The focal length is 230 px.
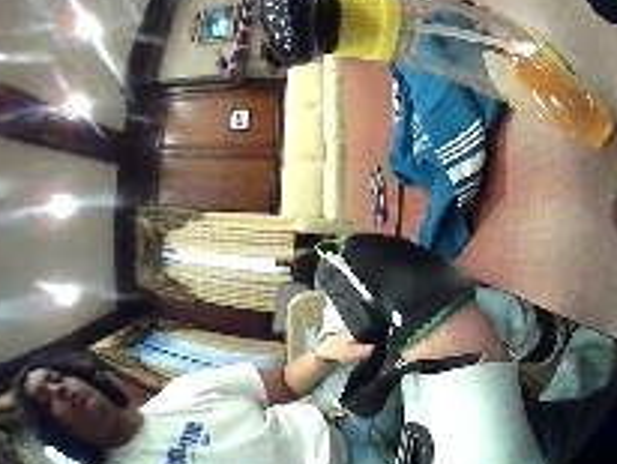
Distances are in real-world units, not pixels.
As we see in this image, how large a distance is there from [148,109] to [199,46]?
1534 millimetres

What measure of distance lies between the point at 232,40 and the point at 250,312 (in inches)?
189.39

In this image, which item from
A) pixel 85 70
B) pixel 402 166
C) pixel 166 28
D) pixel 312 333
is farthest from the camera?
pixel 166 28

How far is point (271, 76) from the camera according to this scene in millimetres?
3118

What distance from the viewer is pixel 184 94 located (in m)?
3.222

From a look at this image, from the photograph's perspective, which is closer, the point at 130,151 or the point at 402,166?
the point at 402,166

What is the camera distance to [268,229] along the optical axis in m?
3.746

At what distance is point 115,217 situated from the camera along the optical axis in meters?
3.412

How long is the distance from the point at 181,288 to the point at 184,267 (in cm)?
42.7

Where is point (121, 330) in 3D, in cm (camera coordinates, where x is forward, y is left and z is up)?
(319.1, 314.7, -194.8)

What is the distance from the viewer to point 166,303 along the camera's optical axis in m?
3.892

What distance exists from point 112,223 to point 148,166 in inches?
50.66

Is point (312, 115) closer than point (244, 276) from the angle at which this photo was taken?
Yes

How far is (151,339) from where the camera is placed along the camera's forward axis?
10.816 feet

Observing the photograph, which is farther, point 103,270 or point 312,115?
point 103,270

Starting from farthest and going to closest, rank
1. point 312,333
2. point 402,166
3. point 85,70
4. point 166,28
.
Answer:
point 166,28
point 85,70
point 312,333
point 402,166

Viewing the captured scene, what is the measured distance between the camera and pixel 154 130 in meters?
3.324

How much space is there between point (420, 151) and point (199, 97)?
13.821 feet

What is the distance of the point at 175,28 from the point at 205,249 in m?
4.248

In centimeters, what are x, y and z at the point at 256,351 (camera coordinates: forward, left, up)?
(378.2, 83.3, -209.8)

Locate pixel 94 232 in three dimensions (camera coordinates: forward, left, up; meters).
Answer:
(2.918, 3.537, -0.207)

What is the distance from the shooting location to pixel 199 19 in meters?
2.621

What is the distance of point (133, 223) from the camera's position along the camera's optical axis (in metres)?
3.619
